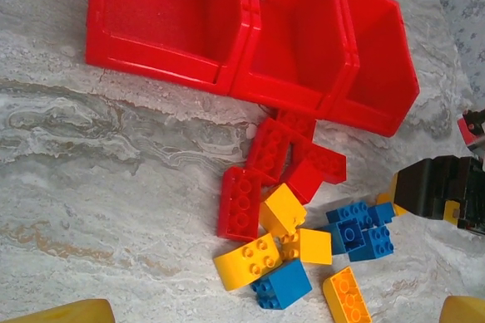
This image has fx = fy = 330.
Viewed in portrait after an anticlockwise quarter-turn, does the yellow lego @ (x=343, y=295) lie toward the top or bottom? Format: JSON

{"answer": "top"}

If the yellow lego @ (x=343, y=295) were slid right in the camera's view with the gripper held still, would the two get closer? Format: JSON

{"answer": "no"}

